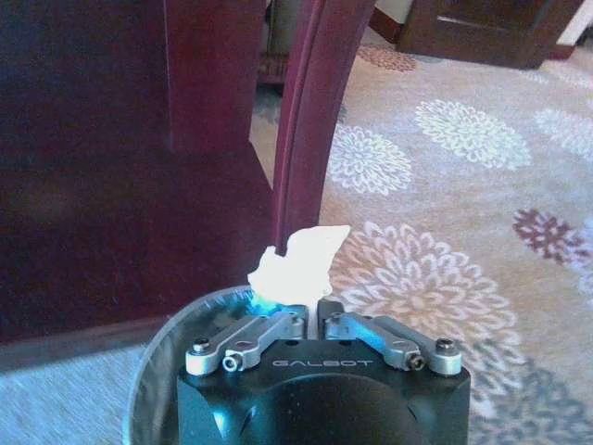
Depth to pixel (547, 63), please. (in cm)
209.2 centimeters

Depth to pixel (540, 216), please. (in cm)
103.9 centimeters

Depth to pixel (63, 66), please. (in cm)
63.1 centimeters

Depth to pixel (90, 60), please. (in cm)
64.0 centimeters

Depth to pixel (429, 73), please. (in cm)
163.5 centimeters

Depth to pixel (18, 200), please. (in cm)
64.7 centimeters

